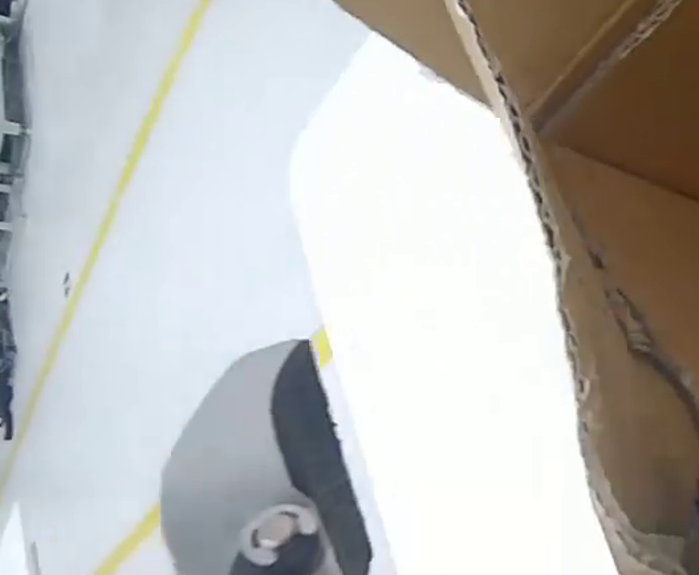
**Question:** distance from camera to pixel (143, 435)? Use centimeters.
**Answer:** 294.8

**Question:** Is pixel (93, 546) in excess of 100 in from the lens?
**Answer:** Yes.

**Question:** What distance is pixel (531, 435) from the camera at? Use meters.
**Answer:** 0.420

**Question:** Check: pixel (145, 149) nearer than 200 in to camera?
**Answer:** Yes.

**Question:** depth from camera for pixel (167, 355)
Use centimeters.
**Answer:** 273.3

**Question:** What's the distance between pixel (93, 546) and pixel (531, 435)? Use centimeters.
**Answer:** 363.8

